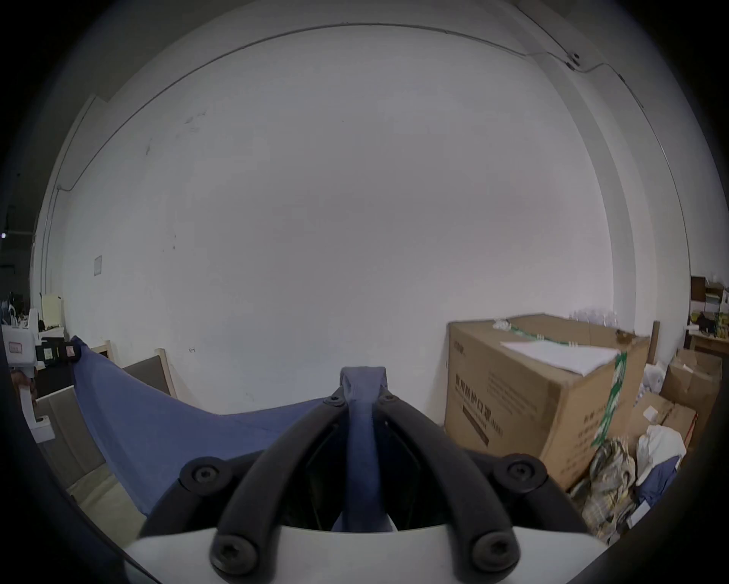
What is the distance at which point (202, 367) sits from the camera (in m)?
0.889

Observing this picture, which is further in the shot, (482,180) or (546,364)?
(482,180)

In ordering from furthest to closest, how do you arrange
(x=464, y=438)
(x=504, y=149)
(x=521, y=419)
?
(x=504, y=149) > (x=464, y=438) > (x=521, y=419)

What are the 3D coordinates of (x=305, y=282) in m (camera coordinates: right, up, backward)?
(-0.244, 0.042, -0.858)

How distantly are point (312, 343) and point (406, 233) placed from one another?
0.595 metres

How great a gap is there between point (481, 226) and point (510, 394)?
70.6 cm

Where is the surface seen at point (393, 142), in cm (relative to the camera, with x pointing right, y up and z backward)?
(12.8, 67.5, -81.8)

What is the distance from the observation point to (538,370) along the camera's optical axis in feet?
1.052

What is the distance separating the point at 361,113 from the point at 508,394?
1.237 metres

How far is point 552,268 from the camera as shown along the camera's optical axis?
2.714 ft

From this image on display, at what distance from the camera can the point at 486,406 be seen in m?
0.499

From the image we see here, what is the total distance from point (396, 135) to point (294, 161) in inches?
18.92

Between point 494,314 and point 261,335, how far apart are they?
3.428ft

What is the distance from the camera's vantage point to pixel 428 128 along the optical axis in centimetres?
80.8

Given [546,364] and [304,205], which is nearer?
[546,364]

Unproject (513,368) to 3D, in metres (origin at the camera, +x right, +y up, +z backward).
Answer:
(0.340, -0.172, -0.396)

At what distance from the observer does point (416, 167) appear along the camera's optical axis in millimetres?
823

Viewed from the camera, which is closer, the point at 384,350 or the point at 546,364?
the point at 546,364

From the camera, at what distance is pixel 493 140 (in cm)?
79.9

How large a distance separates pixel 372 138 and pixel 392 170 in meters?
0.190

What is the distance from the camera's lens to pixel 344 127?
0.817 meters

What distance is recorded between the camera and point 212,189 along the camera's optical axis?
0.842m

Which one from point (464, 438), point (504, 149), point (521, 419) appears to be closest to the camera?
point (521, 419)
